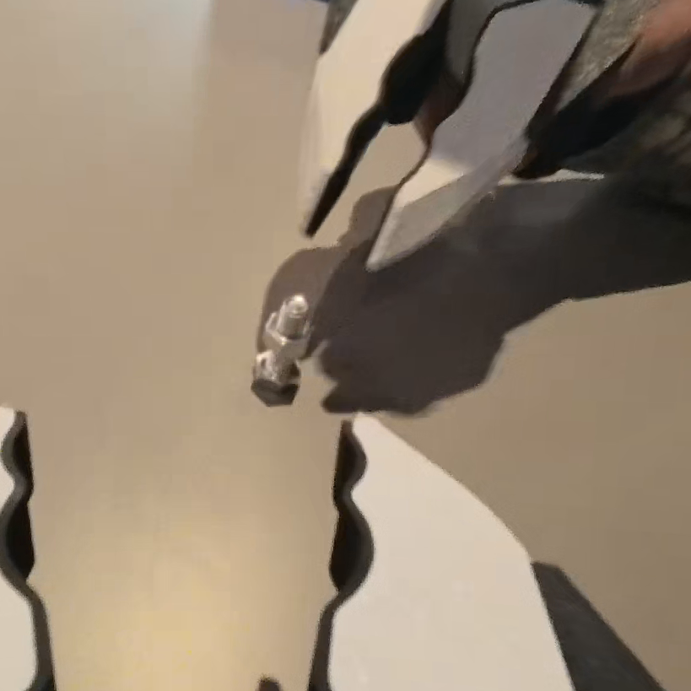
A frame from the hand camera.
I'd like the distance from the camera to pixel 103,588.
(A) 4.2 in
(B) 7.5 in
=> B
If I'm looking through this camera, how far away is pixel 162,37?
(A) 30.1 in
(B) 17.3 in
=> B
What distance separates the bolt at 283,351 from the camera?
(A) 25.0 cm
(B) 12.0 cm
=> A
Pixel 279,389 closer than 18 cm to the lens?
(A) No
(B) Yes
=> A
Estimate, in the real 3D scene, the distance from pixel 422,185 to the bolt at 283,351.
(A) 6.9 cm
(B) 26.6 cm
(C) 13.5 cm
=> A
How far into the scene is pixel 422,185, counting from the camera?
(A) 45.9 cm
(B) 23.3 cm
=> B
